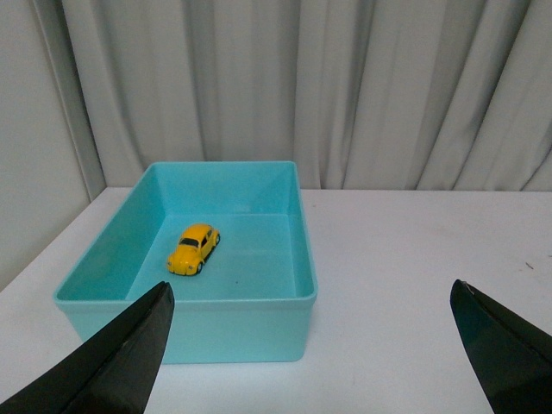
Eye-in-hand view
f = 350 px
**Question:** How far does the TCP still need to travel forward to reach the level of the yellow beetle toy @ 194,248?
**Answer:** About 29.8cm along the axis.

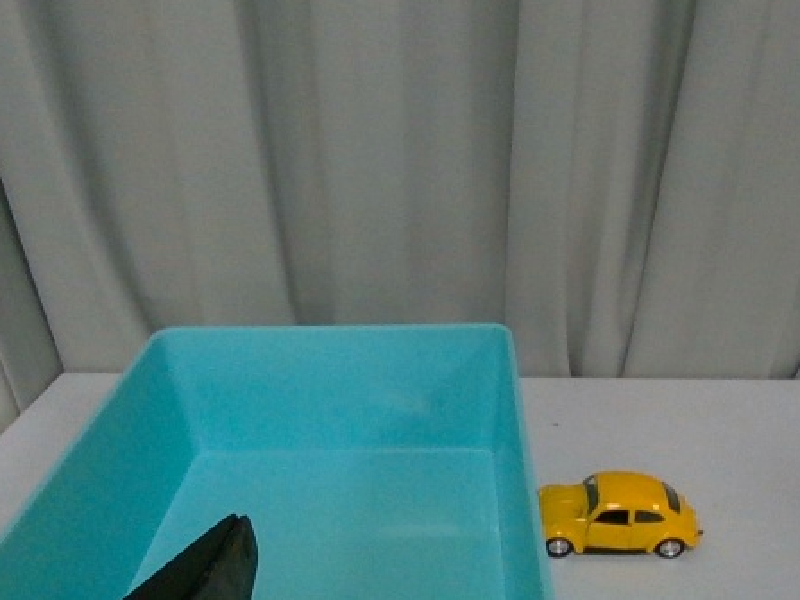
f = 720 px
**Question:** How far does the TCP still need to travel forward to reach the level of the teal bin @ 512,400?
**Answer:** About 27.4cm along the axis.

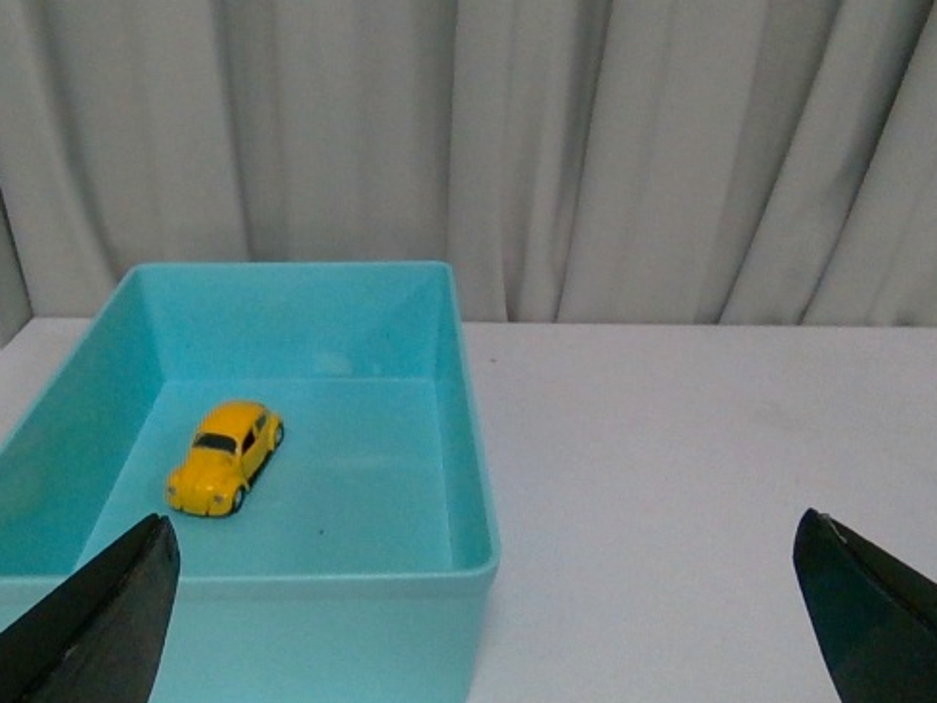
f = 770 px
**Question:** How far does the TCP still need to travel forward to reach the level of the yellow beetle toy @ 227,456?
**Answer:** About 29.1cm along the axis.

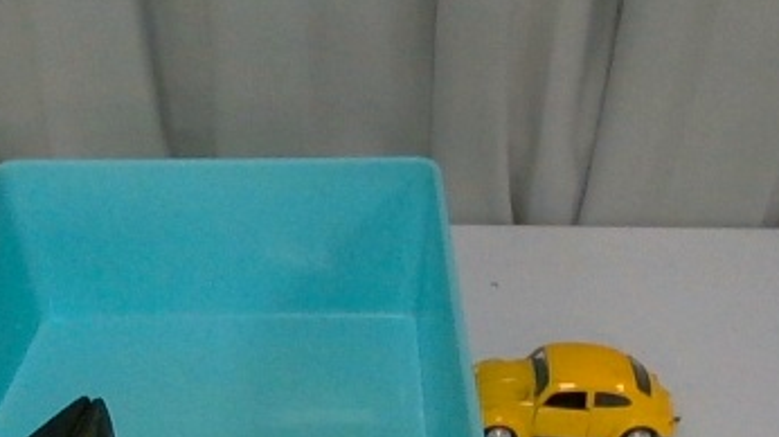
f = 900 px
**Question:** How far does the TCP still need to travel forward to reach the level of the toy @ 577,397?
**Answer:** About 25.0cm along the axis.

